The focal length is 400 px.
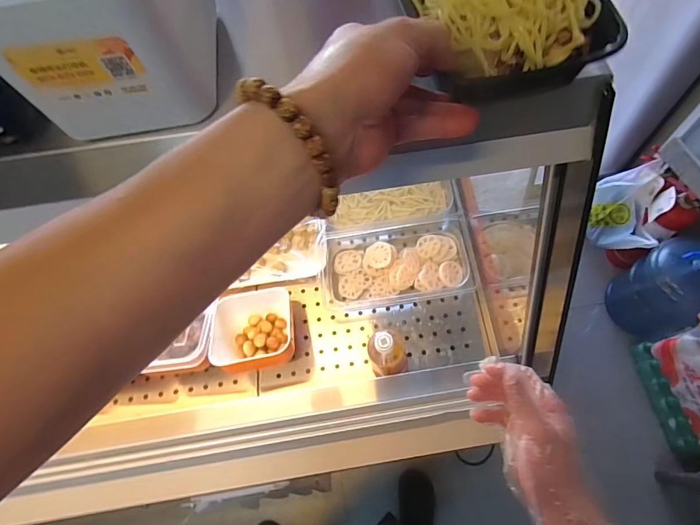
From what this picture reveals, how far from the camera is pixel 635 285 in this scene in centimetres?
132.6

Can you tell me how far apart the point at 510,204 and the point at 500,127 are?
655 millimetres

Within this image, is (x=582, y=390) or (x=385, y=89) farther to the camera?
(x=582, y=390)

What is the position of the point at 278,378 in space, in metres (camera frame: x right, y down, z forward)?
(-0.142, 0.239, 0.849)

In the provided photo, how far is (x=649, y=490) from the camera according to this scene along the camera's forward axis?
4.326 feet

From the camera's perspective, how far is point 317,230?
926 millimetres

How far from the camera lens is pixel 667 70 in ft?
3.91

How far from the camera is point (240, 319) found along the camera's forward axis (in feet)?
2.90

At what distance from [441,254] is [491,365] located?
479mm

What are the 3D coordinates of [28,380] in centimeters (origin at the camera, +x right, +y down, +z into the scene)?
(-12.0, 4.4, 16.7)

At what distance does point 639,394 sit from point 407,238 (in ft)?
3.94

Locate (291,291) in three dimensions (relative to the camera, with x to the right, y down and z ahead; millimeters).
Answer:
(-125, 64, 917)

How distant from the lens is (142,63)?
0.27 m

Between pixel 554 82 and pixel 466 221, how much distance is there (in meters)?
0.57

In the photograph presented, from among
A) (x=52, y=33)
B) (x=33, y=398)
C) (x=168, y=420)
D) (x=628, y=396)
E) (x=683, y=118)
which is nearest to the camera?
(x=33, y=398)

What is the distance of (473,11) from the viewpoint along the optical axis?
259mm

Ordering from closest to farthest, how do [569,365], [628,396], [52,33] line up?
[52,33] → [628,396] → [569,365]

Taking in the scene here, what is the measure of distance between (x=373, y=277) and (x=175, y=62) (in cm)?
64.9

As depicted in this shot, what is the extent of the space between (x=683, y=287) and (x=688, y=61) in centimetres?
70.6

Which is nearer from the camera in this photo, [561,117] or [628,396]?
[561,117]

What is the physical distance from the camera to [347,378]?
0.84 metres

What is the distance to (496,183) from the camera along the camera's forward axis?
0.92 m

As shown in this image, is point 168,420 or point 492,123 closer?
point 492,123
